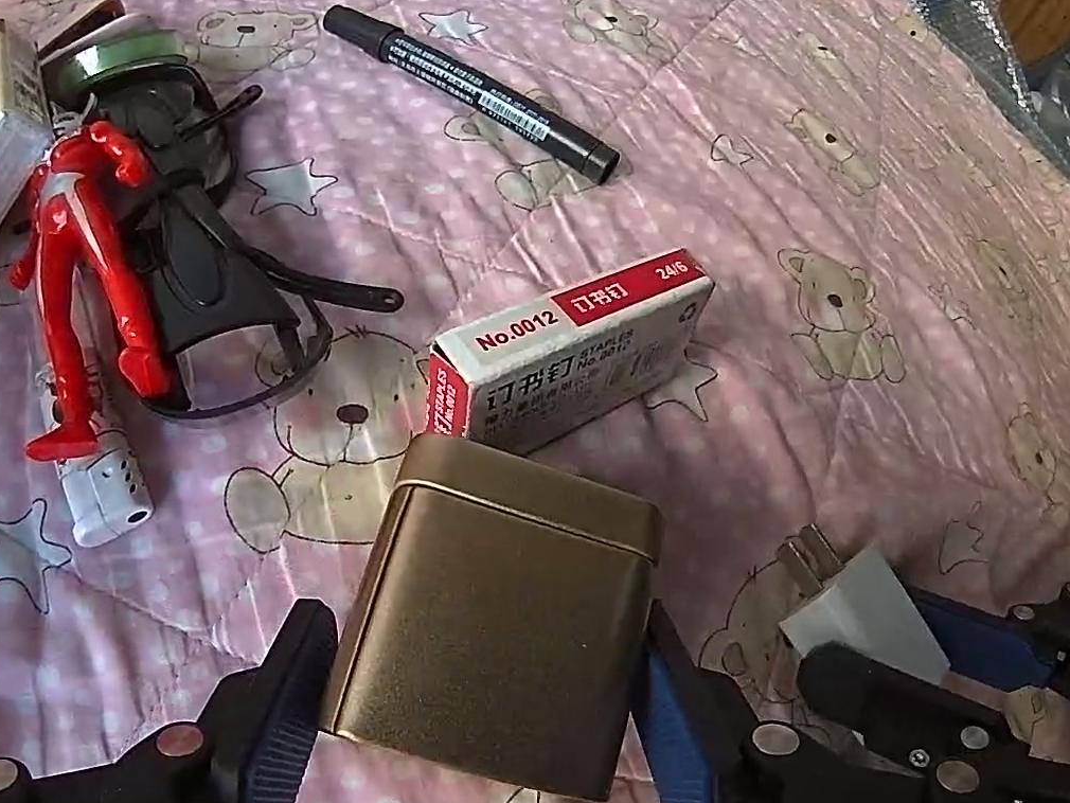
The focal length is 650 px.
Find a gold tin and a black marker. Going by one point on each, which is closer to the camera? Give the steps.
Gold tin: at (509, 607), depth: about 9.5 cm
Black marker: at (465, 88), depth: about 21.2 cm
Depths: 9.5 < 21.2
Closer: gold tin
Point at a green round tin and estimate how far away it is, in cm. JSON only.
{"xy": [121, 56], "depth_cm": 16.3}
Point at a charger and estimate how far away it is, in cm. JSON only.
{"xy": [848, 607], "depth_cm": 13.2}
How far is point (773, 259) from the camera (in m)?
0.21
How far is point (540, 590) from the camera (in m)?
0.10
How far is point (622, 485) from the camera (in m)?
0.16
